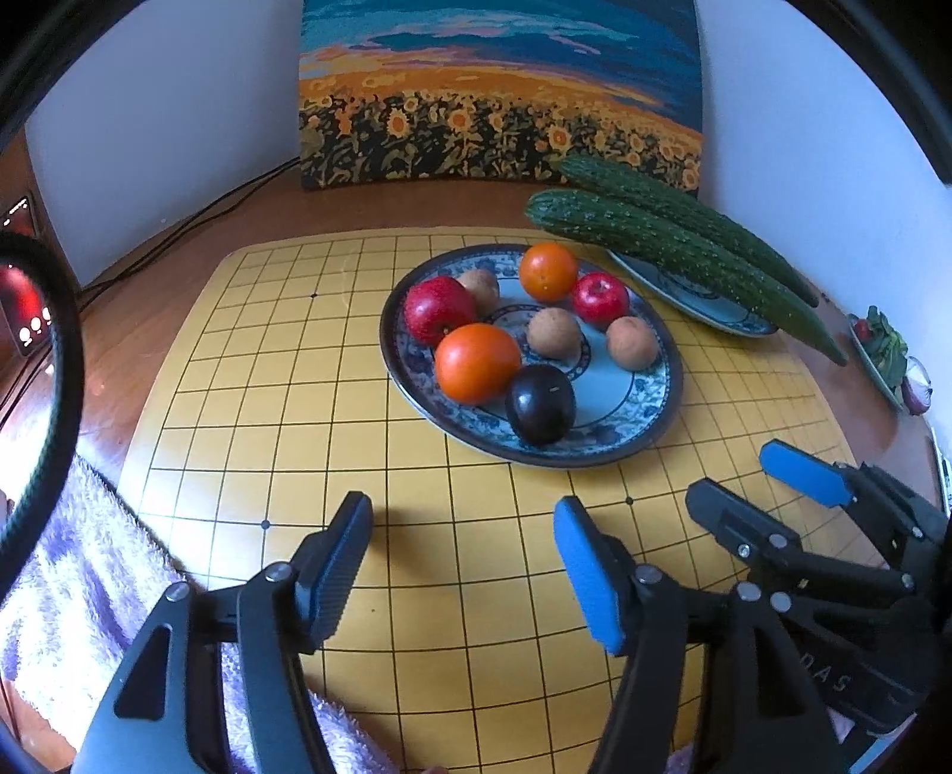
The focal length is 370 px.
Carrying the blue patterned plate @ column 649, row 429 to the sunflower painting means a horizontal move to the left in the frame.
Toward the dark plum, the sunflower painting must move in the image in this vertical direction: down.
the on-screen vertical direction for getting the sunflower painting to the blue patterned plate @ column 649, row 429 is down
